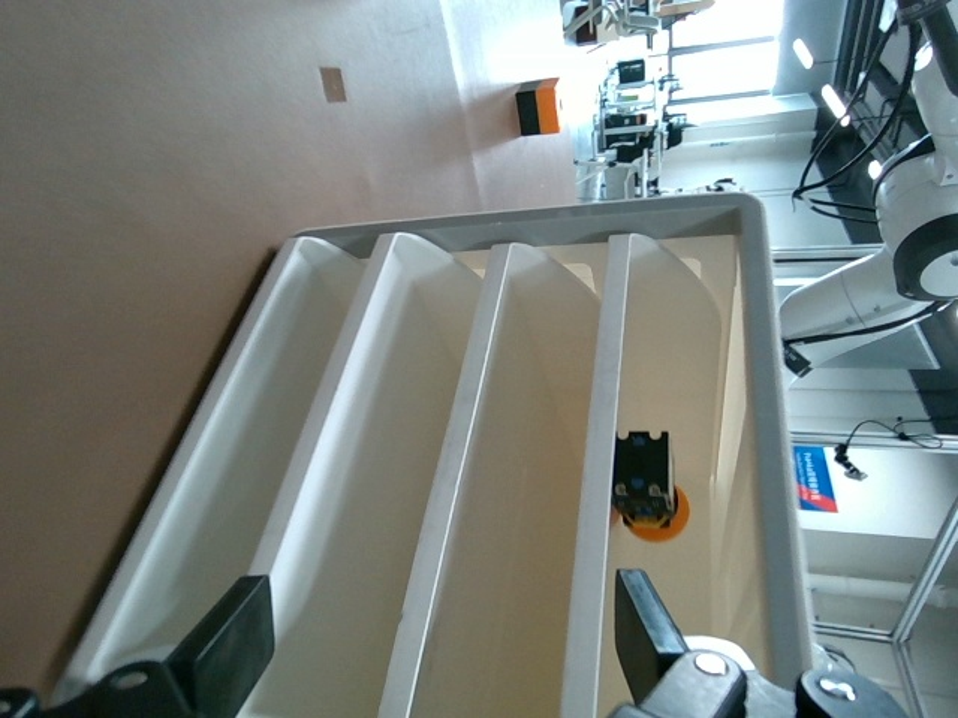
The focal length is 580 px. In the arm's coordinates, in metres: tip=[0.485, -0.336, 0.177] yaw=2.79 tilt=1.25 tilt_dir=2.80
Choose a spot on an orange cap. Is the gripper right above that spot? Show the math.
Orange cap: pixel (681, 515)
Where the gripper would land: (4, 524)
Error right in the picture ~ 0.184 m
Error up in the picture ~ -0.035 m
Picture right, in the arm's axes = (cos(yaw), sin(yaw)) = (cos(2.79), sin(2.79)) = (-0.939, 0.344)
Picture up, in the arm's axes = (-sin(yaw), cos(yaw)) = (-0.344, -0.939)
Move = error right * picture right + error up * picture up = 0.184 * (-0.939, 0.344) + (-0.035) * (-0.344, -0.939) = (-0.161, 0.096) m
Goal = tip + move = (0.485, -0.336) + (-0.161, 0.096) = (0.324, -0.240) m
Distance to move = sqrt((-0.161)**2 + 0.096**2) = 0.187 m
Lined up (within 0.02 m)? 0.187 >= 0.02, so no
